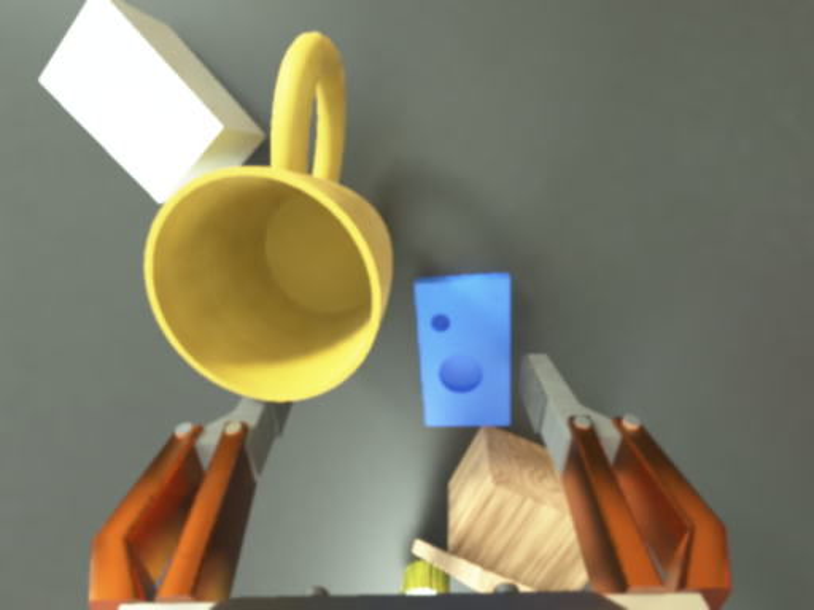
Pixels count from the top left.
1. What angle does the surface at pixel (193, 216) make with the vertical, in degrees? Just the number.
2
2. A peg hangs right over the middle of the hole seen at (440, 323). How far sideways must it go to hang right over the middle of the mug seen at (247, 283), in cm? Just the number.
6
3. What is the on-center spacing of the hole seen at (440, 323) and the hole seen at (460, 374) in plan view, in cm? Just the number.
3
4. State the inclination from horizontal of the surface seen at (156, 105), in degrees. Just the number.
0
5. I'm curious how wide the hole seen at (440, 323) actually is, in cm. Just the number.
1
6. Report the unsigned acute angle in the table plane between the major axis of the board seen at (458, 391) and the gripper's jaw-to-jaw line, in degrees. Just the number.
86
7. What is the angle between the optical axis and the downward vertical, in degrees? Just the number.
20
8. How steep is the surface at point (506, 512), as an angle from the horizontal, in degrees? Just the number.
0
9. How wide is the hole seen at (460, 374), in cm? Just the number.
2
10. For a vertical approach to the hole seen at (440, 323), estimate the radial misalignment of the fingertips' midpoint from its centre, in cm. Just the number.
2
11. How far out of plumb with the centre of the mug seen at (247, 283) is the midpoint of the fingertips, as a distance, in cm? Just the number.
6
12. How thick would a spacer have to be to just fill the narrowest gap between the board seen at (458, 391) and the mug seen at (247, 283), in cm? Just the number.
1
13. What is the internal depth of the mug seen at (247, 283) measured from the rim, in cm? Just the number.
6
